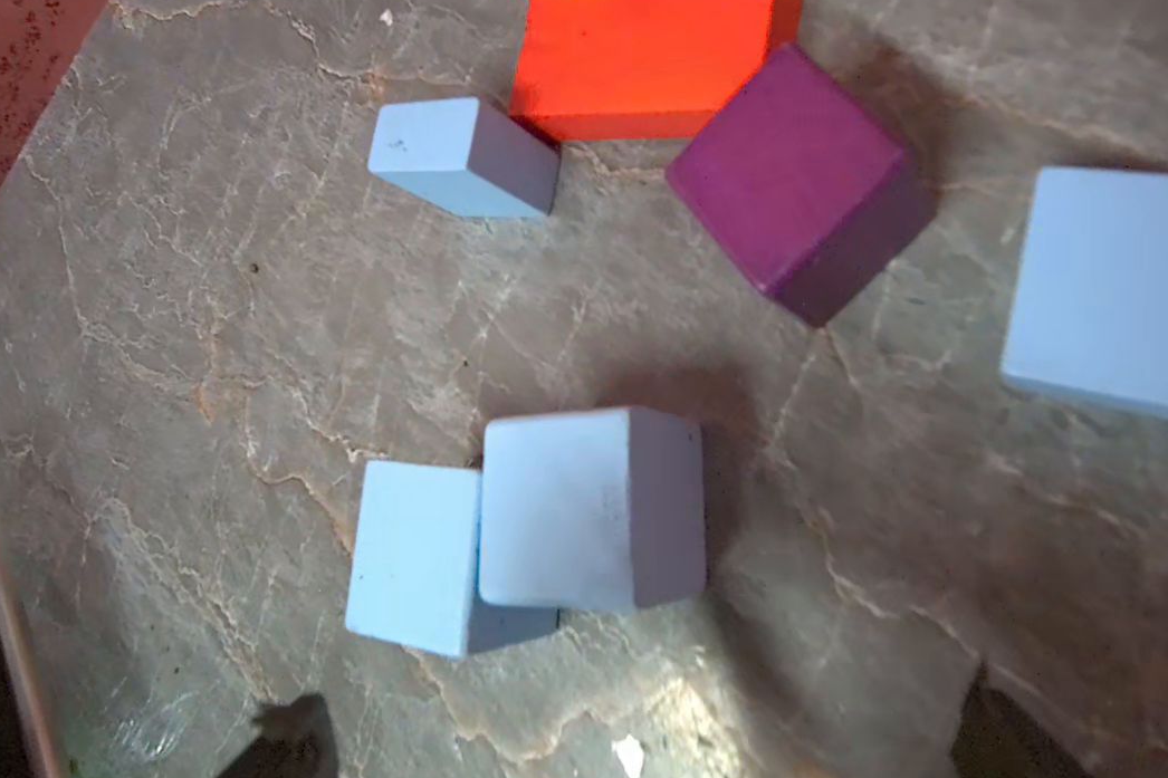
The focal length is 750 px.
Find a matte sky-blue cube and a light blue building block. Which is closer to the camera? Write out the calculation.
Matte sky-blue cube: pixel (415, 604), depth ≈ 13.6 cm
Light blue building block: pixel (1145, 251), depth ≈ 10.5 cm
Comparison: 10.5 < 13.6
Closer: light blue building block
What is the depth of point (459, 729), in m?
0.161
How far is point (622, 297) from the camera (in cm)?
16.2
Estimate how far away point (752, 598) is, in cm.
13.7
